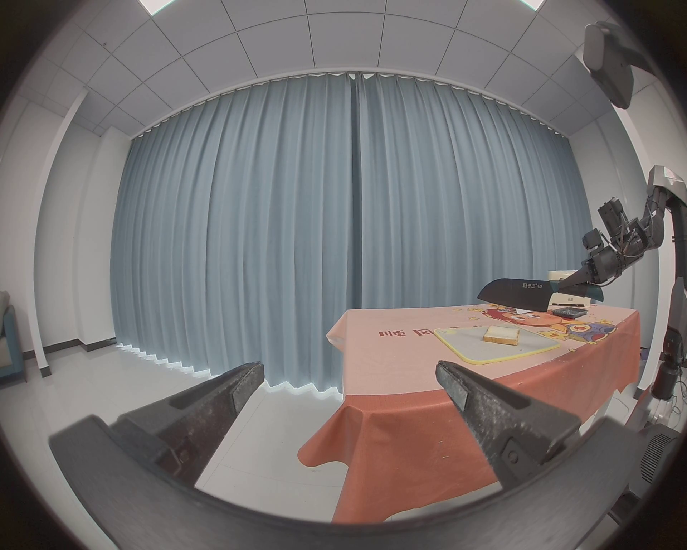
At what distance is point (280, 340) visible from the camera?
4.350 ft

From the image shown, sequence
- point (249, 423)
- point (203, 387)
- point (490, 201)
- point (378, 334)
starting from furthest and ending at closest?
1. point (490, 201)
2. point (249, 423)
3. point (378, 334)
4. point (203, 387)

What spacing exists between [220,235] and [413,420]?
5.243ft

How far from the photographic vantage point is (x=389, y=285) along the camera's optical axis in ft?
4.067

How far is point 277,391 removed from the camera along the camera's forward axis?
1.250 meters

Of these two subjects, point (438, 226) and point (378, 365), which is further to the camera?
point (438, 226)

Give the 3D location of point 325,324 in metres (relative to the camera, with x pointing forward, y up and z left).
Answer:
(1.259, -0.363, 0.109)

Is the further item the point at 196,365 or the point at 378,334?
the point at 196,365

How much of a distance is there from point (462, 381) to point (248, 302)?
145.8cm

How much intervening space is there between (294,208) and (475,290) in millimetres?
1471

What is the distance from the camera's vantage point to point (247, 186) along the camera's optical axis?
127.0cm

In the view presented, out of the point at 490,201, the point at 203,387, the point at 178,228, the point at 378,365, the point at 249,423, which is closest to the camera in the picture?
the point at 203,387

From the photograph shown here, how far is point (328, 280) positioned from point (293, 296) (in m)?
0.274

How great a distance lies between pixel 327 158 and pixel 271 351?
153.3cm

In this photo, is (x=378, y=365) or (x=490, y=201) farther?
(x=490, y=201)

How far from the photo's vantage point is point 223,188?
129.1 cm

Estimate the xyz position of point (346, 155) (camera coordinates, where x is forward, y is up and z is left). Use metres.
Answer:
(1.240, 0.869, -0.040)

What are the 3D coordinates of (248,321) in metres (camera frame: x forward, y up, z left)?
(1.307, -0.379, 0.708)

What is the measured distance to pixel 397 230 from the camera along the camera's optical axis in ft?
4.032

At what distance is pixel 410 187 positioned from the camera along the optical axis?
1.242 meters

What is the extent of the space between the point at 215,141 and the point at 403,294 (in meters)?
2.118

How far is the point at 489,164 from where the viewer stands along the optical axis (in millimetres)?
1184

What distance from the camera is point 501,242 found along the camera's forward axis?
1.186m
